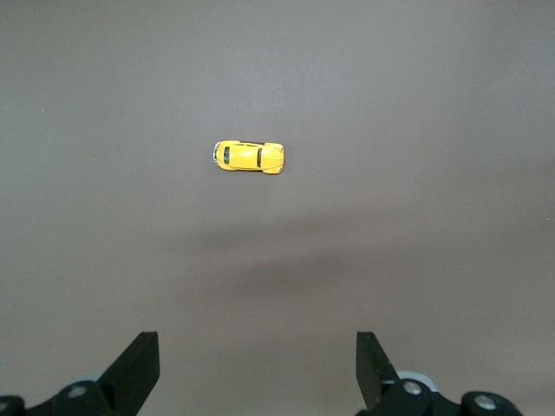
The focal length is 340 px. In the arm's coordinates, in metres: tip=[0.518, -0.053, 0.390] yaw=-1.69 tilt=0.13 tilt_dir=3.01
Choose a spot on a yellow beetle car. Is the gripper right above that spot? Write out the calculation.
Yellow beetle car: pixel (234, 155)
Going straight down, the gripper lands at: (274, 197)
Offset right in the picture ≈ -0.057 m
Offset up in the picture ≈ 0.071 m
Picture right, in the arm's axes = (cos(yaw), sin(yaw)) = (cos(-1.69), sin(-1.69)) = (-0.119, -0.993)
Picture up, in the arm's axes = (-sin(yaw), cos(yaw)) = (0.993, -0.119)
Move = offset right × picture right + offset up × picture up = -0.057 × (-0.119, -0.993) + 0.071 × (0.993, -0.119) = (0.077, 0.048) m
Target = tip + move = (0.518, -0.053) + (0.077, 0.048) = (0.595, -0.005) m
Length of the move = √(0.077² + 0.048²) = 0.091 m
Lined up (within 0.02 m)? 0.091 ≥ 0.02, so no
